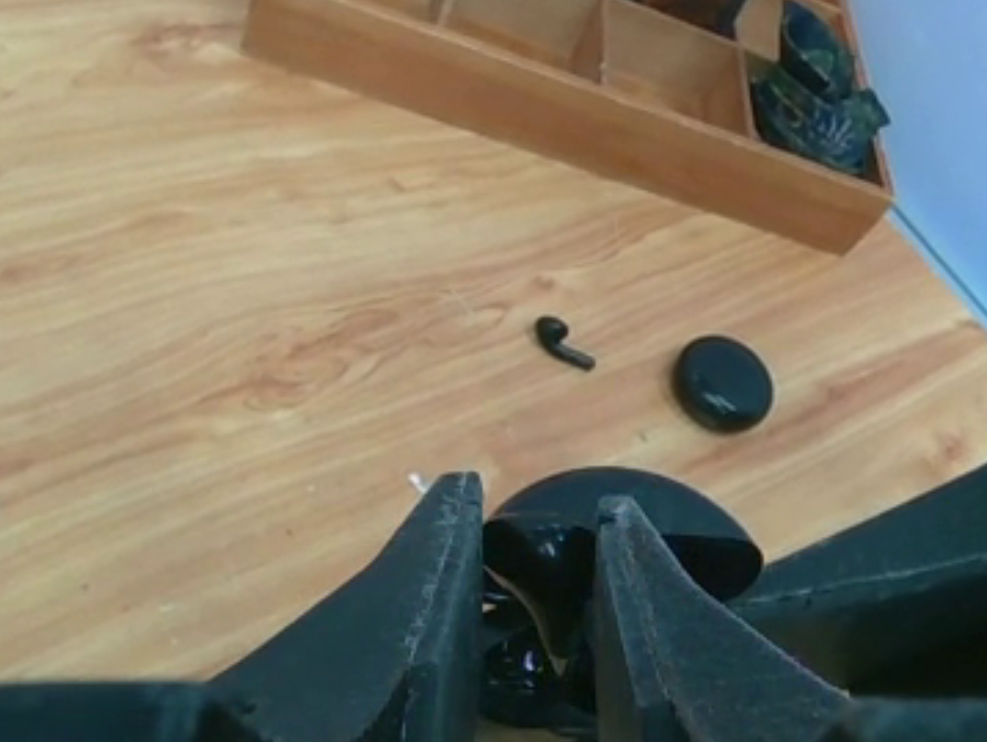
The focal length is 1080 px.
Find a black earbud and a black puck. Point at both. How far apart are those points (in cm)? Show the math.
Black earbud: pixel (547, 329), depth ≈ 48.5 cm
Black puck: pixel (720, 373), depth ≈ 49.7 cm
Offset across the image ≈ 8.2 cm
Depth offset = 49.7 - 48.5 = 1.2 cm
Total distance = √(offset across the image² + depth offset²) = √(8.2² + 1.2²) = 8.3 cm
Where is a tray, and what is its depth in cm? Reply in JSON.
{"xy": [505, 1], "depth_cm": 58.9}
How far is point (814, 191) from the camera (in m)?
0.578
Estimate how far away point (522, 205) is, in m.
0.536
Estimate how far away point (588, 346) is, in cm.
49.9
